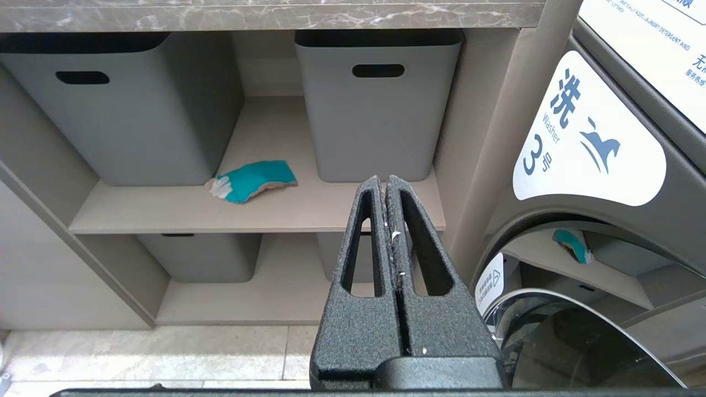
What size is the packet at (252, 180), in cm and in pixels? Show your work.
True size ≈ 16.9 cm
Endpoints: (212, 195), (290, 168)
Size in the image = sqrt((290 - 212)^2 + (195 - 168)^2) = 83 px
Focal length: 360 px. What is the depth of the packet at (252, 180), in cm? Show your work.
Depth = focal length * true size / size in the image = 360 * 16.9 / 83 = 73.3 cm
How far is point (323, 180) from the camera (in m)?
0.754
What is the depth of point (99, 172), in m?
0.712
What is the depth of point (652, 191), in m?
0.202
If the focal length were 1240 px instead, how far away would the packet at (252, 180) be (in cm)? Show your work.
Depth = focal length * true size / size in the image = 1240 * 16.9 / 83 = 252.5 cm
